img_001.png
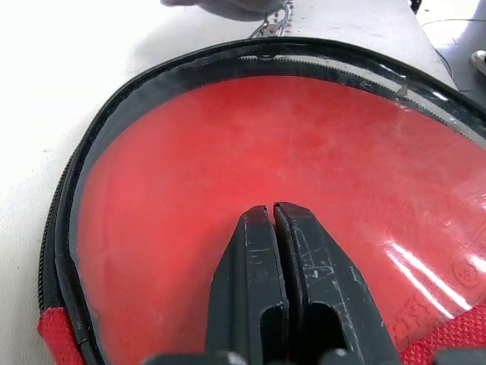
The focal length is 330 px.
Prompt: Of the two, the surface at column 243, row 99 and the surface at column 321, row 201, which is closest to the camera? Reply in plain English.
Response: The surface at column 321, row 201 is nearer the lens.

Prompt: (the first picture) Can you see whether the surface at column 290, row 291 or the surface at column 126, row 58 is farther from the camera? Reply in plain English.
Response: My answer is the surface at column 126, row 58.

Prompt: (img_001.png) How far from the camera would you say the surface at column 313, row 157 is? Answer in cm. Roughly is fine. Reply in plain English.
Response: That's 13 cm.

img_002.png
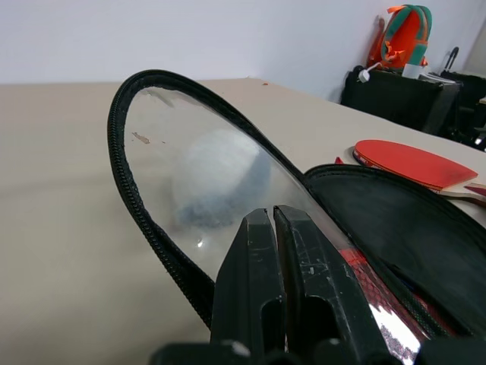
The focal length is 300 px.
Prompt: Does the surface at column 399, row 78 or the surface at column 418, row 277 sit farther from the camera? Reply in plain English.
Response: The surface at column 399, row 78 is further away.

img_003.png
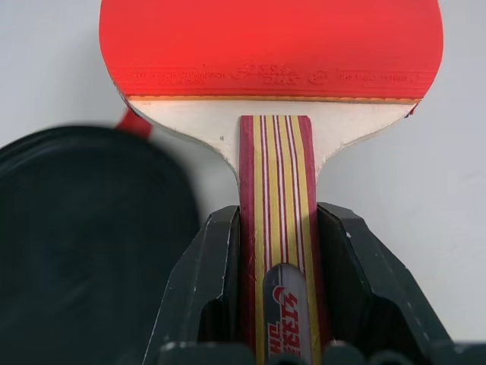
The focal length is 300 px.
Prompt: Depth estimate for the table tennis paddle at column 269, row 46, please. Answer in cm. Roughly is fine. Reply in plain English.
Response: Somewhere near 11 cm.

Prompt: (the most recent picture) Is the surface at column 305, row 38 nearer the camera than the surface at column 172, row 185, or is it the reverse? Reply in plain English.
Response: the surface at column 305, row 38

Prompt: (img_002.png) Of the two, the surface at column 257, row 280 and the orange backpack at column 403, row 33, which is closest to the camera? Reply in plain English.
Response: The surface at column 257, row 280, by the look of it.

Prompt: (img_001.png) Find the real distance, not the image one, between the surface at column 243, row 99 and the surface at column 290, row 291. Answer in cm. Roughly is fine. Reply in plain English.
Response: They're about 10 cm apart.

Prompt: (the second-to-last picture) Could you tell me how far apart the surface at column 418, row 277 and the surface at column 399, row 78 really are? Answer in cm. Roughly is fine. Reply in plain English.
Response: Roughly 95 cm in a straight line.

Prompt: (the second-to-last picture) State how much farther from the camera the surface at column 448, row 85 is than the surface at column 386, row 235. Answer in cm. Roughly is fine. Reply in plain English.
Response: It's 69 cm farther away.

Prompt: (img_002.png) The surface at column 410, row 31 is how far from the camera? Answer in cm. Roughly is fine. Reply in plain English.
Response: Roughly 99 cm.

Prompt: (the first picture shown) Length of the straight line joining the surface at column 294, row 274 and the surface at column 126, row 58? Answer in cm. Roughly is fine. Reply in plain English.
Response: About 20 cm apart.

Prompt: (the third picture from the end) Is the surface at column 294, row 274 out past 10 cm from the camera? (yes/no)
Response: No

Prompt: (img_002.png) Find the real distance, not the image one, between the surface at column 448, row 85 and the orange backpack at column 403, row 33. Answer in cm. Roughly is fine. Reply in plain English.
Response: ~25 cm

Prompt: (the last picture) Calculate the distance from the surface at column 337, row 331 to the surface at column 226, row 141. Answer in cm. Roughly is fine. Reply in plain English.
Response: About 7 cm.

